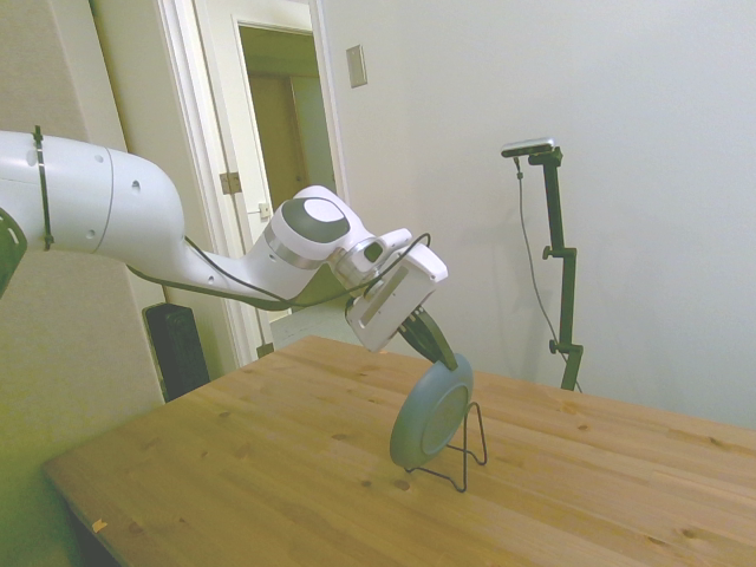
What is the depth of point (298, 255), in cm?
62.0
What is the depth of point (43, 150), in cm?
40.7
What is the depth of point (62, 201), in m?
0.41
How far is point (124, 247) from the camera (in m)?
0.47
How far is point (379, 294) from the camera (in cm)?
69.1
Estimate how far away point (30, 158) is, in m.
0.40
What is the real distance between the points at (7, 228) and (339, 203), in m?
0.42
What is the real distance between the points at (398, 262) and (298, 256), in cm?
13.8
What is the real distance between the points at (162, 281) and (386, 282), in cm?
29.7
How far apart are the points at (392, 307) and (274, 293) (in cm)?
17.1
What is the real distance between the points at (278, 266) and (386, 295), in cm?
16.2
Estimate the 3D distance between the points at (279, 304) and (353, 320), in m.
0.13
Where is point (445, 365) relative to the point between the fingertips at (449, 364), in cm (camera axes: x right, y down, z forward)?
-0.6, 0.0, -0.9
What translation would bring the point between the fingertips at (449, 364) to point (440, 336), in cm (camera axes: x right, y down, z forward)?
-1.3, -4.0, 0.3
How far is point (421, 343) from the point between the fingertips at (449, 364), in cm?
5.0
